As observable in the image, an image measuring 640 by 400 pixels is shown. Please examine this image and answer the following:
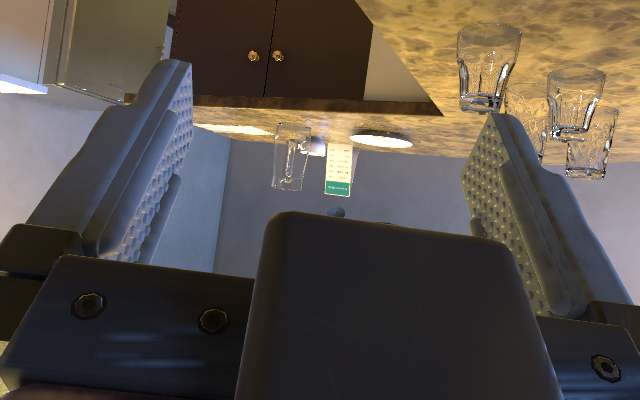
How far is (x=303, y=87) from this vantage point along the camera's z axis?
1463mm

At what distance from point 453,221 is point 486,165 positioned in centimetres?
333.0

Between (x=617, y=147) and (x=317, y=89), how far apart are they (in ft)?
2.714

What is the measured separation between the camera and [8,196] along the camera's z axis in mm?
2514

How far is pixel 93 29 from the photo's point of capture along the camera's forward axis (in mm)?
2174

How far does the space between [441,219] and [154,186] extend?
339.6 cm

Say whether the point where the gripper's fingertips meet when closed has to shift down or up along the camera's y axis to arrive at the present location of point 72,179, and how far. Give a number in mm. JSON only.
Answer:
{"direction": "down", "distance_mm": 21}

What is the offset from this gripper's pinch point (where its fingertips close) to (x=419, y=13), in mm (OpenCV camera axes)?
(115, -200, 412)

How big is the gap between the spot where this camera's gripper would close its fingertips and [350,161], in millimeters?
1640

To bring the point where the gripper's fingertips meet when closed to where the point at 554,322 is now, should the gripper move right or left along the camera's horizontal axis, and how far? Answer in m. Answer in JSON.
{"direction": "right", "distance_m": 0.034}

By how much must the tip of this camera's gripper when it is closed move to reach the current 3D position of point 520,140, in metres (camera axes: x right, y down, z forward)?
(0.054, 0.008, -0.018)

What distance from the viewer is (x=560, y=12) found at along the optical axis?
0.516 m

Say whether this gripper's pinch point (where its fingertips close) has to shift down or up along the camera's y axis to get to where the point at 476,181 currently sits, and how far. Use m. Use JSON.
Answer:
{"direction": "down", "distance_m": 0.019}

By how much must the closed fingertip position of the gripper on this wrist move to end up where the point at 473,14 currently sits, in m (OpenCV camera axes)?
(0.175, -0.192, 0.394)

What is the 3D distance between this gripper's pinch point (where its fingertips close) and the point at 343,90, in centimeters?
128.7

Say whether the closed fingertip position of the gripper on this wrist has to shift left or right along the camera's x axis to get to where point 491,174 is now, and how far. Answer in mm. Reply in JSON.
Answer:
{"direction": "right", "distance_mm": 46}

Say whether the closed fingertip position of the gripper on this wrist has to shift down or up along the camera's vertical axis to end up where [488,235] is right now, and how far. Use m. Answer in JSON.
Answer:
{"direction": "down", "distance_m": 0.036}

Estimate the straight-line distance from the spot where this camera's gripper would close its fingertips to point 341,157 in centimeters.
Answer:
165.3

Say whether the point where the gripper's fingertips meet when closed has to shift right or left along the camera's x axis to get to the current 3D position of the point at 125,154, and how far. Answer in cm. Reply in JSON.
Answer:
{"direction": "left", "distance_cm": 5.0}

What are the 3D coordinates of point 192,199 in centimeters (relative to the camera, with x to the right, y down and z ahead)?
(-104.5, -0.4, 384.4)
